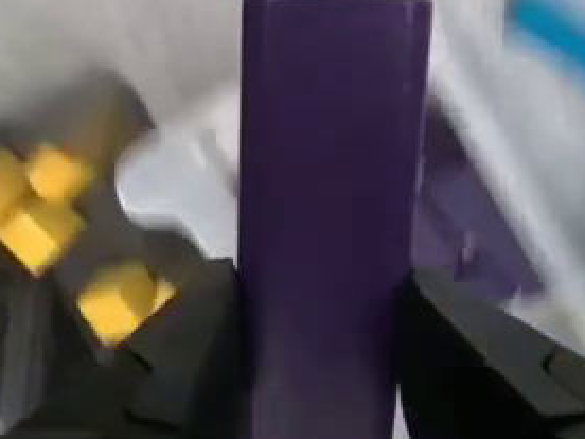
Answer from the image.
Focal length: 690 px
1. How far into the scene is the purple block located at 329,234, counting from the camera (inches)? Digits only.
3.6
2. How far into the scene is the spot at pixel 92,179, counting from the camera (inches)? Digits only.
13.5
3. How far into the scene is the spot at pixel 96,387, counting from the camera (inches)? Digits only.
2.6
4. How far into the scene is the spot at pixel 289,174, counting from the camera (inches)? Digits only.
3.5
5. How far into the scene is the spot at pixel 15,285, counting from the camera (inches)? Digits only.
16.2
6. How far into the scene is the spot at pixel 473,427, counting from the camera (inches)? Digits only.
3.0
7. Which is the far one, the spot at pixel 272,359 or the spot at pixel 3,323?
spot at pixel 3,323
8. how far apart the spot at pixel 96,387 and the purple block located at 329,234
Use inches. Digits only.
1.5
